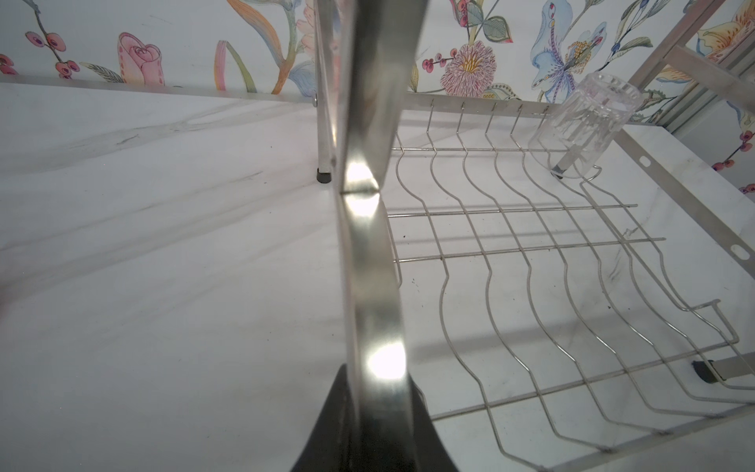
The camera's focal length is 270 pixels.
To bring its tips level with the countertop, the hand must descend 10.0 centimetres.
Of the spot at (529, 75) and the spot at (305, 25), the spot at (529, 75) is lower.
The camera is 20.5 centimetres above the countertop.
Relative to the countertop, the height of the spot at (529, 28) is 9.2 centimetres.
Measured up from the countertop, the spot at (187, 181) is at 0.0 centimetres.
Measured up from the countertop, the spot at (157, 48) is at 2.3 centimetres.
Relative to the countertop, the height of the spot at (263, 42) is 4.0 centimetres.
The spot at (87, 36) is 2.8 centimetres above the countertop.
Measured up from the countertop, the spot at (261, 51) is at 3.0 centimetres.
